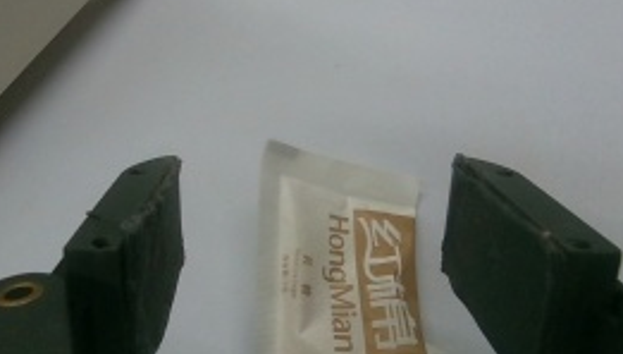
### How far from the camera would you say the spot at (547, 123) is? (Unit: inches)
6.7

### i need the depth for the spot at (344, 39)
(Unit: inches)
8.0

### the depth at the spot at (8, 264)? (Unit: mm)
157

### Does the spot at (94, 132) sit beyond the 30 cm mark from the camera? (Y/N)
N

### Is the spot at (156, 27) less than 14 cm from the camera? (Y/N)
N

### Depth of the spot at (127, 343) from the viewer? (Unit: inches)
2.7

